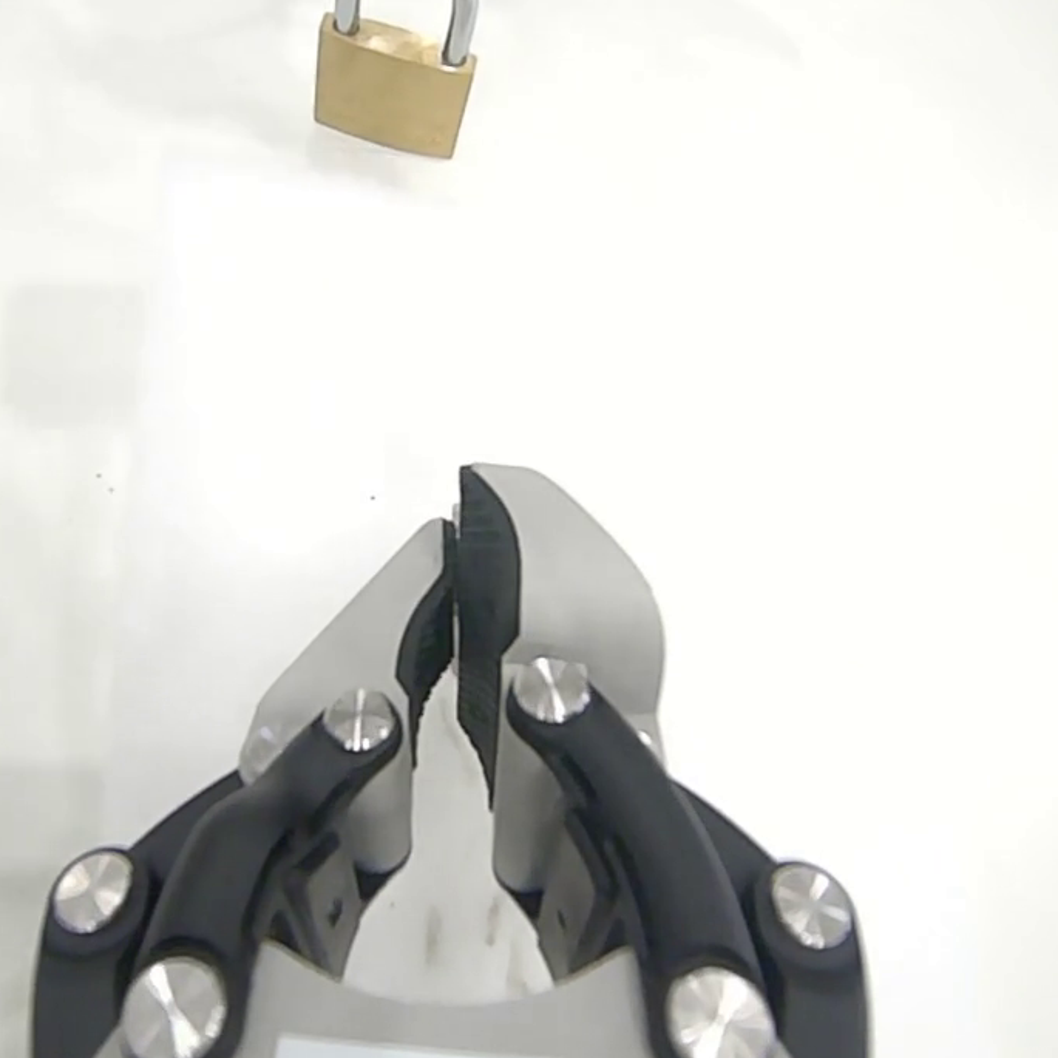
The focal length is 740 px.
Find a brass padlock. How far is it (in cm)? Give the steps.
Position in the image: (391, 85)
Edge pixels: (327, 15), (468, 50)
Apparent size = √((468 - 327)² + (50 - 15)²) = 145 px
Physical size ≈ 4.0 cm
Distance from the camera = focal length × physical size / apparent size = 740 × 4.0 / 145 = 20.4 cm
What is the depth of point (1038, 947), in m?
0.18
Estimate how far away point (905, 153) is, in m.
0.27
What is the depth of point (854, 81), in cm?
28.3
